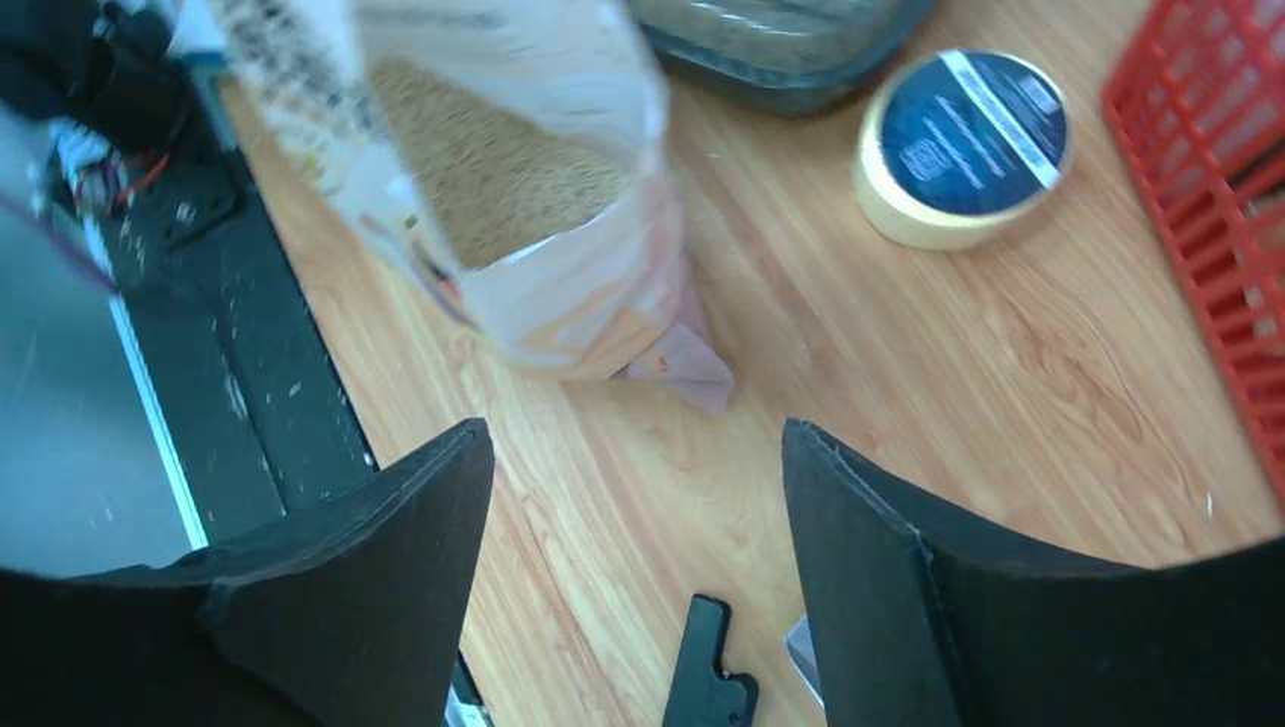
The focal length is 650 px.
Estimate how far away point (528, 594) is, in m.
0.371
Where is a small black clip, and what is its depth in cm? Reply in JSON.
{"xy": [711, 695], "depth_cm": 33.4}
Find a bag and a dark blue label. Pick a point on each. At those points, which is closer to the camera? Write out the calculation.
Bag: pixel (582, 306), depth ≈ 25.6 cm
Dark blue label: pixel (975, 117), depth ≈ 34.2 cm
Compare the depths: 25.6 < 34.2
Answer: bag
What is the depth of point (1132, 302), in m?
0.347
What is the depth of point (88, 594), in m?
0.043
